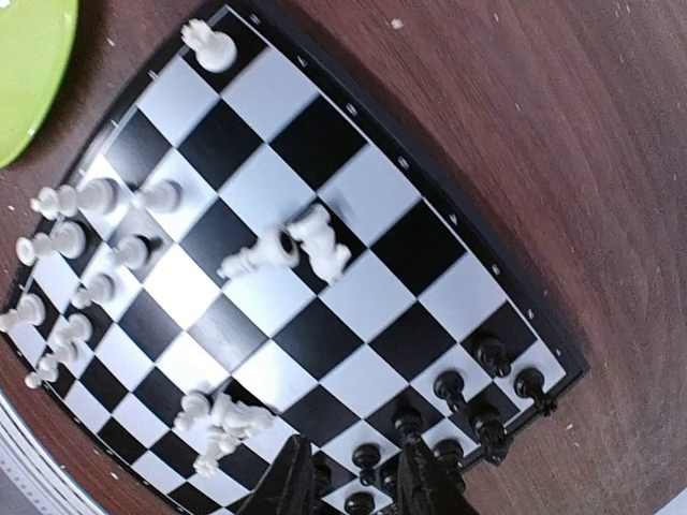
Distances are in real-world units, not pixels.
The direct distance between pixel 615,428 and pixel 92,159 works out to 37.8 cm.
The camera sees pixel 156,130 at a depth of 14.8 cm.
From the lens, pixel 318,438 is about 17.9 cm away.
